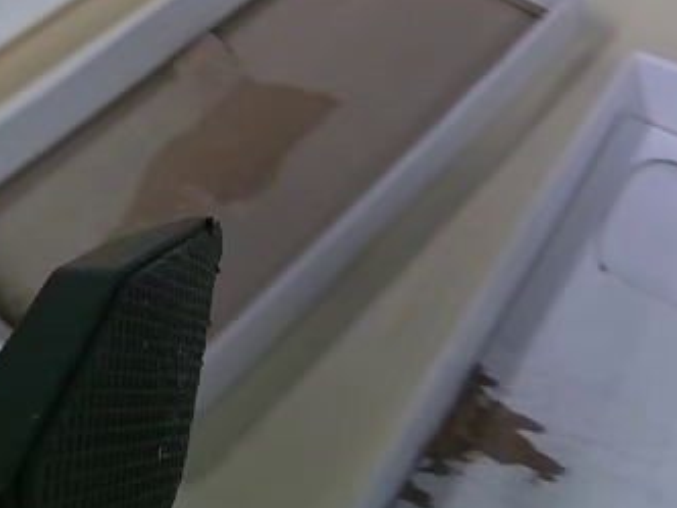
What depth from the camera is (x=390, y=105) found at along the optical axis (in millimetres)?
225

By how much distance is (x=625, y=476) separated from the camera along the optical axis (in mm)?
167

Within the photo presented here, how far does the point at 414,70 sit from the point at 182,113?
6.8cm

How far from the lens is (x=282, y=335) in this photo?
0.627 feet

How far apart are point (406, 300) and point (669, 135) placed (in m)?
0.09

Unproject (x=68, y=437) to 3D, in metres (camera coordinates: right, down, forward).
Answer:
(-0.020, 0.014, 0.065)

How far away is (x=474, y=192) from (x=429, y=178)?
12 millimetres

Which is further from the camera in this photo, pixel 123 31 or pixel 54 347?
pixel 123 31

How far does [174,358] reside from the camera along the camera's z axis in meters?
0.09

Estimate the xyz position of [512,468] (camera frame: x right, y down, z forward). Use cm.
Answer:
(3.7, 4.5, 16.9)

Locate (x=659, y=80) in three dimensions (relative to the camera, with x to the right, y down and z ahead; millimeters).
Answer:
(87, -47, 207)

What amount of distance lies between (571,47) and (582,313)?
9.1 centimetres

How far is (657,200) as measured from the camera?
20.1 cm

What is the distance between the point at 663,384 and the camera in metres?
0.18

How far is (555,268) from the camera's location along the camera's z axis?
0.634 feet

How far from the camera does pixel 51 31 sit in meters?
0.25

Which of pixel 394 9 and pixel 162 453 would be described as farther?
pixel 394 9

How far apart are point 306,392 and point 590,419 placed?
6.3 cm

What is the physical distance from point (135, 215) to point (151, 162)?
18 millimetres

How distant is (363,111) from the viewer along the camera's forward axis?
0.23 m

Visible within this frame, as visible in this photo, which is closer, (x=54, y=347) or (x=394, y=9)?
(x=54, y=347)
